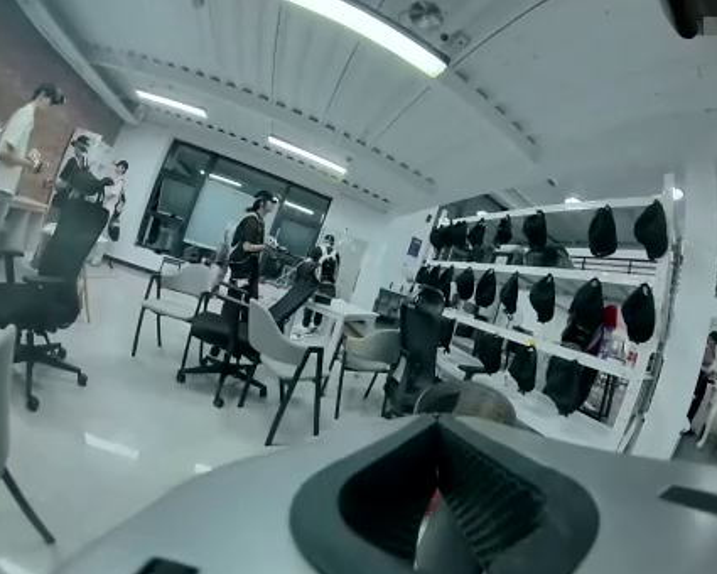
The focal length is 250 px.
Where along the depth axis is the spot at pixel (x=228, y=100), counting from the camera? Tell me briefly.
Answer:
Depth: 291 cm.
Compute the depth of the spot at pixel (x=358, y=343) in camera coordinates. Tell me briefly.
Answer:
Estimated at 185 cm.
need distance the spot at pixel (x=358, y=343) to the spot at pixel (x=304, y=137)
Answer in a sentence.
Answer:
I get 341 cm.
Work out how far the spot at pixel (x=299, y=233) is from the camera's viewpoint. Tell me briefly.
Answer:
Close to 480 cm.
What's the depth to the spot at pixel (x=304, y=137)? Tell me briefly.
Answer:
Roughly 374 cm.
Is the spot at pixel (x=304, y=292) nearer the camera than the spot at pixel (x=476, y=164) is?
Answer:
yes
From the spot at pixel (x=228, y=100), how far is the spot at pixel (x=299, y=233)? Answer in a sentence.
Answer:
The distance is about 246 cm.
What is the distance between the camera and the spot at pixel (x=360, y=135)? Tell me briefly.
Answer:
Approximately 323 cm.
